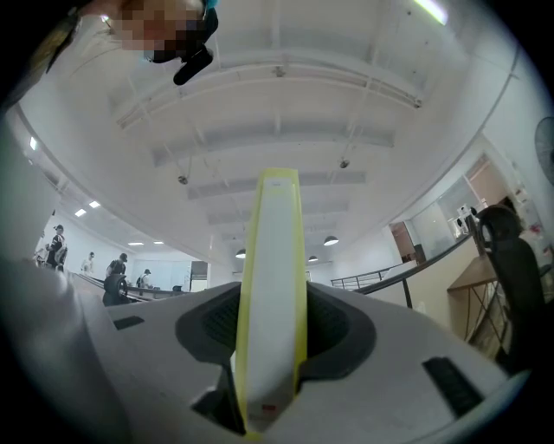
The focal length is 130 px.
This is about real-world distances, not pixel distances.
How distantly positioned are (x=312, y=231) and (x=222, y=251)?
14.059 feet

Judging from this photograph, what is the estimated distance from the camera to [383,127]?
2.078 meters

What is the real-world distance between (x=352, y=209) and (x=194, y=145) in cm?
533.5

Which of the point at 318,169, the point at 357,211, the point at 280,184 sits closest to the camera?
the point at 280,184

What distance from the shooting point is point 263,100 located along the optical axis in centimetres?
170.2

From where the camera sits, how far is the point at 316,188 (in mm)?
3907

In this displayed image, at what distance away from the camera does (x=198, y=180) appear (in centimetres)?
312.9

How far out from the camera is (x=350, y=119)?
2.023 metres

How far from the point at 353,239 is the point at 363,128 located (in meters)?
4.133

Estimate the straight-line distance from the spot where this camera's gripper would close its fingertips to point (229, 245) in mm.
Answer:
6871

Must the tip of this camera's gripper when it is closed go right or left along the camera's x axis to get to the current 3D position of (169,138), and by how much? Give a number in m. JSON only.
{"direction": "left", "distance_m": 2.150}

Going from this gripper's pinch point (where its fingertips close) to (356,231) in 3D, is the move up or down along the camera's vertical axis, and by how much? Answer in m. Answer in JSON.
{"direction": "down", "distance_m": 0.435}

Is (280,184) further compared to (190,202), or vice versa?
(190,202)

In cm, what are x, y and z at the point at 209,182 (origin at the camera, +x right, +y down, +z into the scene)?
(-189.2, -98.8, 326.5)

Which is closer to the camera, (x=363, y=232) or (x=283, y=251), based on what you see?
(x=283, y=251)

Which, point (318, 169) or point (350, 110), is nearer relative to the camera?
point (350, 110)

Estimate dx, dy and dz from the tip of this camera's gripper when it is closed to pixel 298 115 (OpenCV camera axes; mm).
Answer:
(368, -1920, 1896)

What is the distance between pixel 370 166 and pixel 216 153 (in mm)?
4055

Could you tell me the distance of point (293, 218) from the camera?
0.336 ft

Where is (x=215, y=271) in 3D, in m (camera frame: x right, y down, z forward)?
(-2.809, 2.364, 5.254)

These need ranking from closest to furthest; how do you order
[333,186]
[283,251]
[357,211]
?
1. [283,251]
2. [333,186]
3. [357,211]

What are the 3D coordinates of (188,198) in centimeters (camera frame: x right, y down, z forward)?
(-276.2, -63.0, 353.0)

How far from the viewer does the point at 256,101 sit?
1698 mm

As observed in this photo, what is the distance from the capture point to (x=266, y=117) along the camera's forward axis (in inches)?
78.57

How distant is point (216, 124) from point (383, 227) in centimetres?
503.9

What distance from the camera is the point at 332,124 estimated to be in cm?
216.6

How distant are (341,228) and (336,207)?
151.2cm
